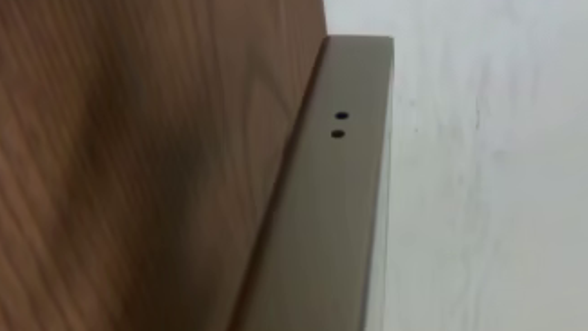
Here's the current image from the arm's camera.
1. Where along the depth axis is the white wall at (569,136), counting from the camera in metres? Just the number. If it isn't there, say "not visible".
0.448
